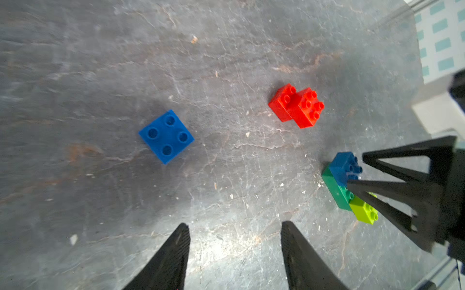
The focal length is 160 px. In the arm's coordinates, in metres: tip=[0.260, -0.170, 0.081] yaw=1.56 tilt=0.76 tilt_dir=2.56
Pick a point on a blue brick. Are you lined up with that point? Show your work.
Blue brick: pixel (344, 167)
Where the gripper would land if it went straight down: (199, 207)
Gap right in the picture ~ 0.184 m
Gap up in the picture ~ 0.036 m
Picture right, in the arm's axes = (cos(yaw), sin(yaw)) = (cos(1.56), sin(1.56)) = (0.011, 1.000)
Picture up, in the arm's axes = (-sin(yaw), cos(yaw)) = (-1.000, 0.011)
Move = gap right * picture right + gap up * picture up = 0.184 * (0.011, 1.000) + 0.036 * (-1.000, 0.011) = (-0.034, 0.184) m
Target = tip + move = (0.260, -0.170) + (-0.034, 0.184) = (0.226, 0.014) m
Length of the move = sqrt((-0.034)**2 + 0.184**2) = 0.187 m
Lined up (within 0.02 m)? 0.187 >= 0.02, so no
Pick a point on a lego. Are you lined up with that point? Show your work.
Lego: pixel (167, 136)
Where the gripper would land if it went straight down: (199, 207)
Gap right in the picture ~ -0.035 m
Gap up in the picture ~ 0.060 m
Picture right, in the arm's axes = (cos(yaw), sin(yaw)) = (cos(1.56), sin(1.56)) = (0.011, 1.000)
Picture up, in the arm's axes = (-sin(yaw), cos(yaw)) = (-1.000, 0.011)
Move = gap right * picture right + gap up * picture up = -0.035 * (0.011, 1.000) + 0.060 * (-1.000, 0.011) = (-0.060, -0.034) m
Target = tip + move = (0.260, -0.170) + (-0.060, -0.034) = (0.200, -0.204) m
Length of the move = sqrt((-0.060)**2 + (-0.034)**2) = 0.069 m
Lined up (within 0.02 m)? 0.069 >= 0.02, so no
